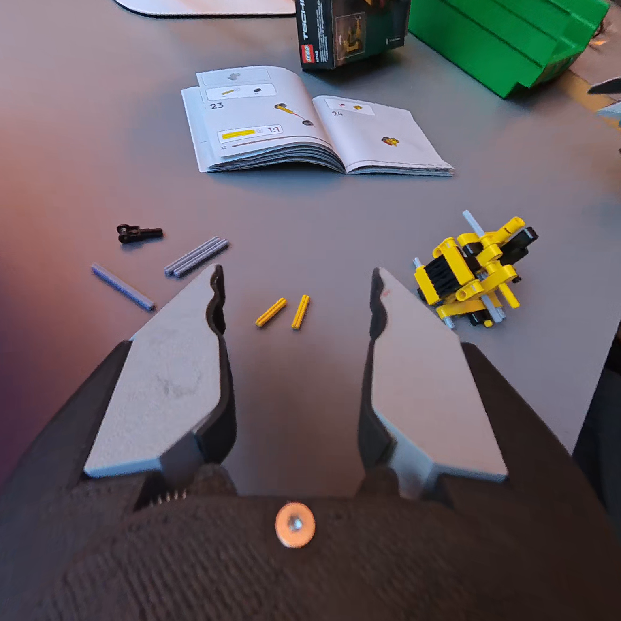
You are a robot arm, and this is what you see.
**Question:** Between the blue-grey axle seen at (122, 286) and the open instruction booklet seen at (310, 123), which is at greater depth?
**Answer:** open instruction booklet

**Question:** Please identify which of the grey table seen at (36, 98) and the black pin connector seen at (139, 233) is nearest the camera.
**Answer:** black pin connector

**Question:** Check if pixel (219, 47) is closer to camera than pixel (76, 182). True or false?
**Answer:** False.

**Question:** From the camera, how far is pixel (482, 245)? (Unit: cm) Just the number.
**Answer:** 22.6

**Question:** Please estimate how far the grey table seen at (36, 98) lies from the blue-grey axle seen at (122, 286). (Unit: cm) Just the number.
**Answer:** 17.0

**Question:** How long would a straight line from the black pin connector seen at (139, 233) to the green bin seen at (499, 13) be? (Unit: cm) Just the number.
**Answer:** 52.0

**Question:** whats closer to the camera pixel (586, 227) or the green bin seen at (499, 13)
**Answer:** pixel (586, 227)

